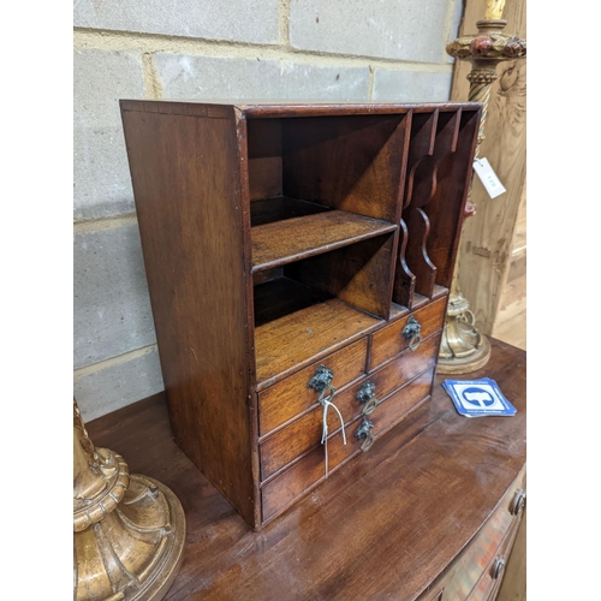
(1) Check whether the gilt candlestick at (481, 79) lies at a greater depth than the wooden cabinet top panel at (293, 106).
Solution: yes
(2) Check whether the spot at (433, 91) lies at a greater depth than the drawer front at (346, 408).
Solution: yes
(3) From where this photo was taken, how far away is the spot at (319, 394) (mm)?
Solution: roughly 765 mm
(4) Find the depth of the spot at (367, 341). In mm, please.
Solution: roughly 804 mm
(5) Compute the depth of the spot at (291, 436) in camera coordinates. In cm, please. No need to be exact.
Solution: roughly 76 cm
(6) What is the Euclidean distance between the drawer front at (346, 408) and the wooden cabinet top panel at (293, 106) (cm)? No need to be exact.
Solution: roughly 39 cm
